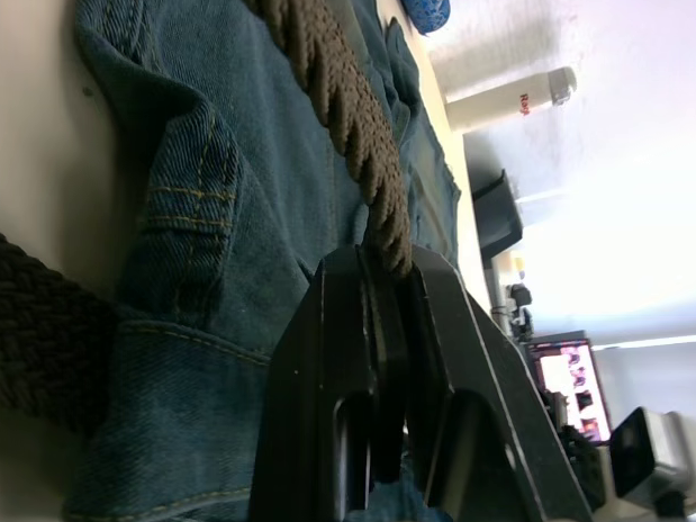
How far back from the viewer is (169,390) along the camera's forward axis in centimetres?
9.9

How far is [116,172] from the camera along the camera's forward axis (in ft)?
0.411

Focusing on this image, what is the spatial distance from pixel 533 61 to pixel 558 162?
271 millimetres

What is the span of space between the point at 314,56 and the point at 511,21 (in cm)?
75.9

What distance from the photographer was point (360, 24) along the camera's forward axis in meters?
0.350

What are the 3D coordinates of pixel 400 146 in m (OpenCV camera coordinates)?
(0.044, -0.095, 0.367)

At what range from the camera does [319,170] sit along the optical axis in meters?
0.236

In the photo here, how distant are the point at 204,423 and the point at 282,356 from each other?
0.191ft

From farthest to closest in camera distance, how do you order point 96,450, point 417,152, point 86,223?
point 417,152
point 86,223
point 96,450

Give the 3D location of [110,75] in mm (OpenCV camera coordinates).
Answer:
(-66, -51, 120)

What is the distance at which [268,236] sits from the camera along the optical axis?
13.8 centimetres

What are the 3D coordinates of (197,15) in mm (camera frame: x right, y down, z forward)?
(-56, -92, 161)

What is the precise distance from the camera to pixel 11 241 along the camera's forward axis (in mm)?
96

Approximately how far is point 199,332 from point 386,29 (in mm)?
423

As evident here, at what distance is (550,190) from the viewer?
1.026 meters

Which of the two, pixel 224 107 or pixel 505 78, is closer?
pixel 224 107

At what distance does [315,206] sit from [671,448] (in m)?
0.229

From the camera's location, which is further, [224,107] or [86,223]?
[224,107]

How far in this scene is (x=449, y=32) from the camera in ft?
2.296

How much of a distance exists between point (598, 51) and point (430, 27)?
12.41 inches

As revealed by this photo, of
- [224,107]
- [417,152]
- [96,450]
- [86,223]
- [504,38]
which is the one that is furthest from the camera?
[504,38]

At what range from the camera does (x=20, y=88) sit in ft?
0.343
